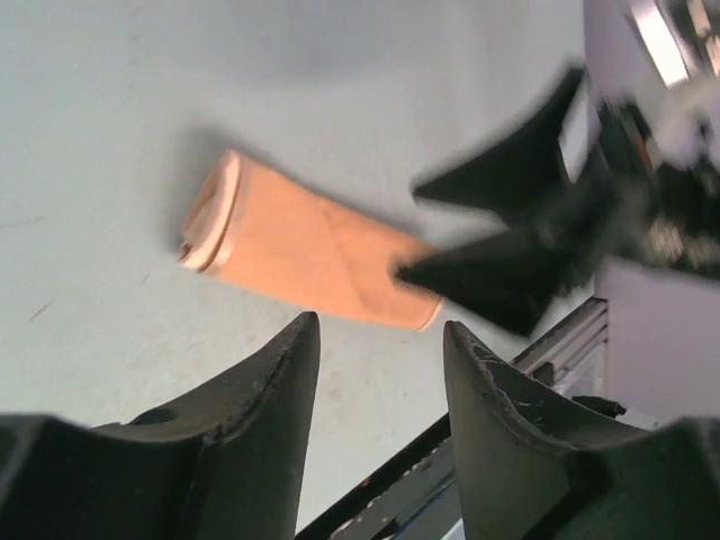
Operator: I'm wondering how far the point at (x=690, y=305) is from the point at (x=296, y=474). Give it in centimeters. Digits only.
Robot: 82.3
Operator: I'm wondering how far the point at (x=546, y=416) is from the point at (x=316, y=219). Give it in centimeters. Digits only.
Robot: 31.7
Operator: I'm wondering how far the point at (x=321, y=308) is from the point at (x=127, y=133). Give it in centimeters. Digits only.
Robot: 18.4
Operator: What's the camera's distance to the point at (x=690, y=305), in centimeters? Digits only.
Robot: 73.3
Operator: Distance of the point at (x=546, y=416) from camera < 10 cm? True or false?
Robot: True.
